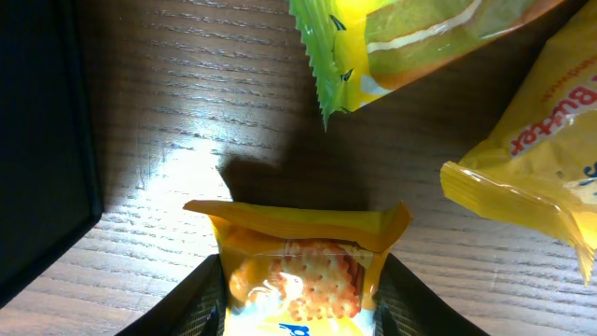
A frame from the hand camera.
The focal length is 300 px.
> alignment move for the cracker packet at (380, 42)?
right 1in, then up 3in
